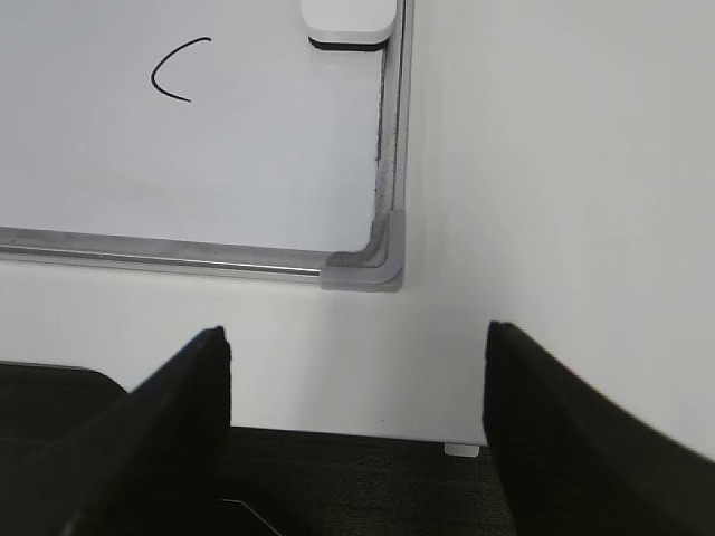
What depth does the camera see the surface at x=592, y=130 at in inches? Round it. 14 inches
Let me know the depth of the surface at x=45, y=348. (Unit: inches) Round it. 12 inches
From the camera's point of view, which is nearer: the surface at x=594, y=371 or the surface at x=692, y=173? the surface at x=594, y=371
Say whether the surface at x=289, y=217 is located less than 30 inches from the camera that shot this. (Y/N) Y
